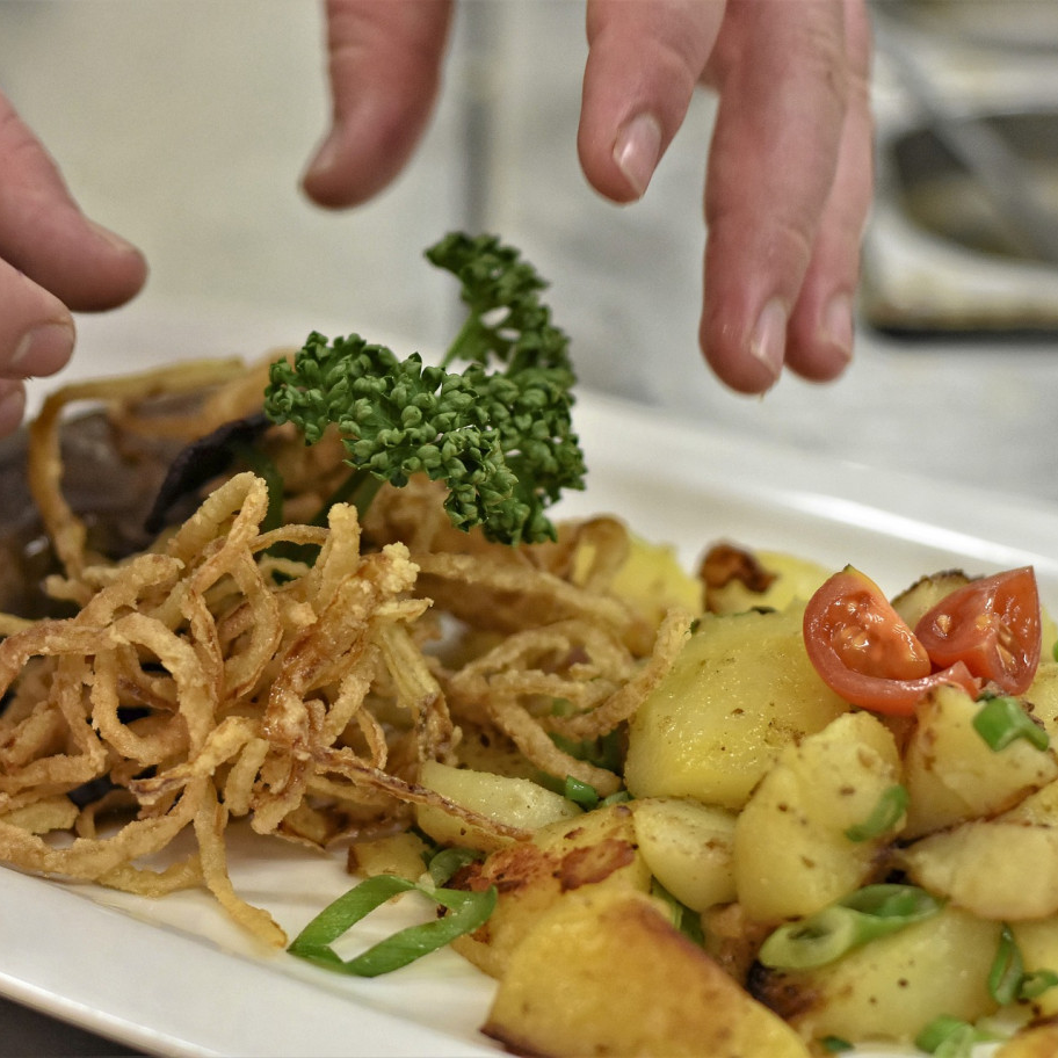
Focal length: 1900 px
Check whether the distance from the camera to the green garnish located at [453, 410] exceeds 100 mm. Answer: Yes
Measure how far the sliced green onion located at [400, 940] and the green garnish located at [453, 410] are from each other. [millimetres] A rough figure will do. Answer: About 78 mm, straight-line.
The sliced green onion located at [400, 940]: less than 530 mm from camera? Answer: Yes
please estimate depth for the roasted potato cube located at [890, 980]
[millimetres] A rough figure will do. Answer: It's roughly 238 mm from the lens.
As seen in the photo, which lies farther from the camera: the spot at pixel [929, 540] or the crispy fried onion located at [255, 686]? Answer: The spot at pixel [929, 540].
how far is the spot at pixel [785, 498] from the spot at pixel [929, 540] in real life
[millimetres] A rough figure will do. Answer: The distance is about 29 mm.
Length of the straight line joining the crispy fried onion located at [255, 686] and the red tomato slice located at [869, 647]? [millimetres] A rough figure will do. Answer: It's about 88 mm.
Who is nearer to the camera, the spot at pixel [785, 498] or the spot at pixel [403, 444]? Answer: The spot at pixel [403, 444], I think.
